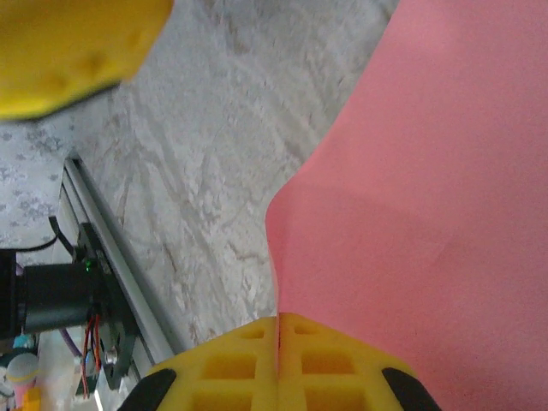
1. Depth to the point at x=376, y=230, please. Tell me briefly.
The camera is 106 millimeters from the point at x=376, y=230.
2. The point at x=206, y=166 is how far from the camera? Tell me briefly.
192 millimeters or so.
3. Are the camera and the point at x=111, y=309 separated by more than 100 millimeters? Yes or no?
Yes.
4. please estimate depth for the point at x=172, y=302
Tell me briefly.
Close to 219 millimeters.
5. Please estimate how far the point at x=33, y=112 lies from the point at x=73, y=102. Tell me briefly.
Close to 10 millimeters.
